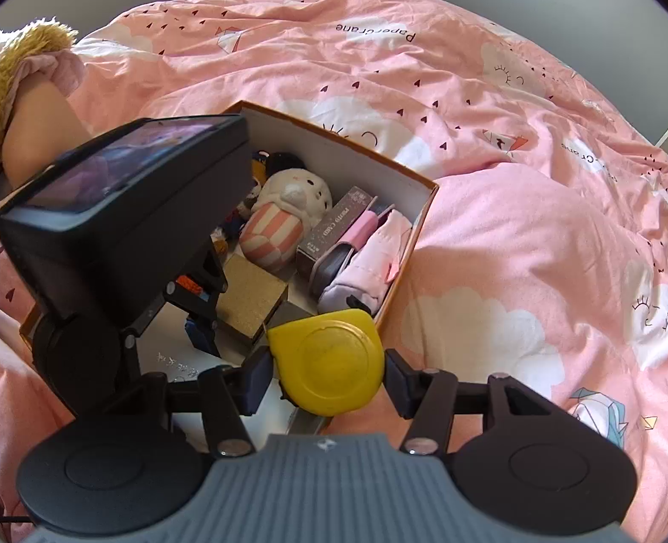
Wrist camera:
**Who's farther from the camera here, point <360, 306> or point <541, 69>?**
Point <541, 69>

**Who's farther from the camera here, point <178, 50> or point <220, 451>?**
Point <178, 50>

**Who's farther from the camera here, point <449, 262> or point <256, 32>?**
Point <256, 32>

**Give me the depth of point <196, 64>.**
42.2cm

